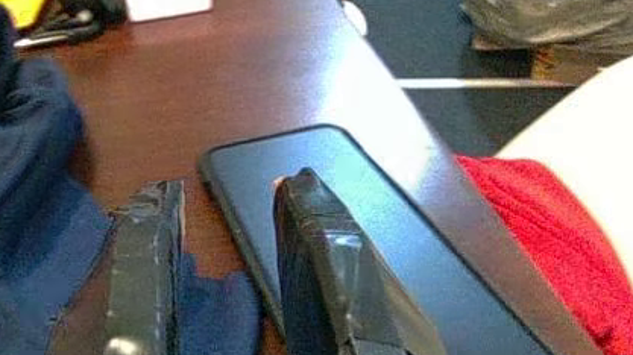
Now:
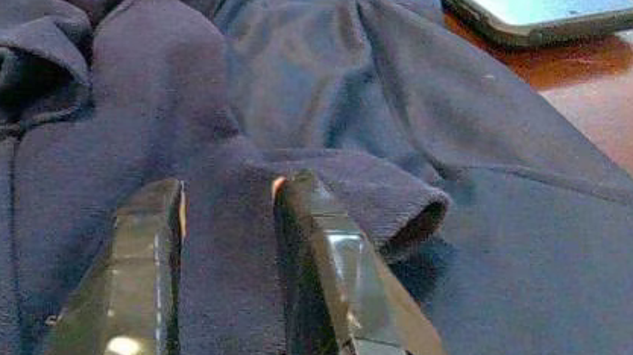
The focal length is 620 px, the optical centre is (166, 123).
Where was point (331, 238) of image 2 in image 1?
on the gripper
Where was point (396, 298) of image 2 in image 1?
on the gripper
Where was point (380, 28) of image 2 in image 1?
out of view
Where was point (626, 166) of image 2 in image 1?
out of view
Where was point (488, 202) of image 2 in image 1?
out of view
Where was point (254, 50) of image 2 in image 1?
out of view
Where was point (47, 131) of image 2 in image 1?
out of view
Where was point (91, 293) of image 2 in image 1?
on the gripper
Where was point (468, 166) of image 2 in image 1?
out of view
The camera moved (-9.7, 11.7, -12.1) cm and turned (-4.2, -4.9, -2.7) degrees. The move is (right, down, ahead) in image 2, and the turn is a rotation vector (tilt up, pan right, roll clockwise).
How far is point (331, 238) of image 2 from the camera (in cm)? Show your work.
Same point in image 1: it moves with the camera, so can't triangulate
Estimated depth ≈ 8.1 cm
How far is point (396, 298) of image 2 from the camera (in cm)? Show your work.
Same point in image 1: it moves with the camera, so can't triangulate
Estimated depth ≈ 7.3 cm
